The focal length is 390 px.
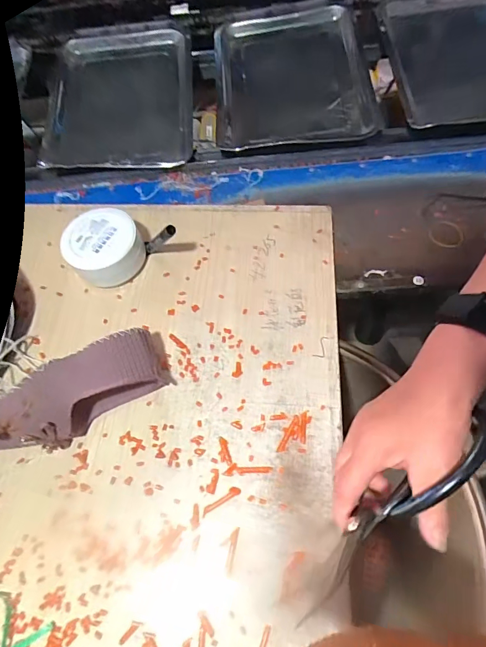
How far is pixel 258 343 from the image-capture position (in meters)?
0.52

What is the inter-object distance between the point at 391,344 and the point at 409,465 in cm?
96.9

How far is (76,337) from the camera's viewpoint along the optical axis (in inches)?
21.13

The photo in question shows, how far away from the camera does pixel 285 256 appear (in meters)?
0.58

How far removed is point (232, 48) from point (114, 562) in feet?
3.03

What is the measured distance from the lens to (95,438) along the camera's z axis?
1.550 ft

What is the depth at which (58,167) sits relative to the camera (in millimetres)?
688

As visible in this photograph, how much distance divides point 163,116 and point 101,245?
43.9 centimetres

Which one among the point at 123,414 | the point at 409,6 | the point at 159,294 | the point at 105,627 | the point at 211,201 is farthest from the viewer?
the point at 409,6

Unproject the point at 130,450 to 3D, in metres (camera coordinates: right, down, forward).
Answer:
(-0.132, 0.150, 0.463)

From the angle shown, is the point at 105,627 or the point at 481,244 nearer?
the point at 105,627

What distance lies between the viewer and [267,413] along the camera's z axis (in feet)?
1.56

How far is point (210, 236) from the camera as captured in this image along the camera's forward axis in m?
0.60

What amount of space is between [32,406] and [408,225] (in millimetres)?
571

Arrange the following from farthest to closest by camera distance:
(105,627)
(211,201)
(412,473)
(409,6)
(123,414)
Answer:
1. (409,6)
2. (211,201)
3. (123,414)
4. (105,627)
5. (412,473)

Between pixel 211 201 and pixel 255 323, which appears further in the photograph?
pixel 211 201

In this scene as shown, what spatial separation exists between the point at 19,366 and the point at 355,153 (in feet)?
2.02

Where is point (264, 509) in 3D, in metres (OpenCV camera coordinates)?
(0.024, 0.203, 0.431)

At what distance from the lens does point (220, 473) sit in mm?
447

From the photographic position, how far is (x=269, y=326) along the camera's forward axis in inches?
20.70

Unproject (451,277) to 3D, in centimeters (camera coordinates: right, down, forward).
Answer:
(29.5, -6.5, 55.7)

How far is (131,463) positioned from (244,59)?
2.657 feet

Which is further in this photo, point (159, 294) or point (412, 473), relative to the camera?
point (159, 294)
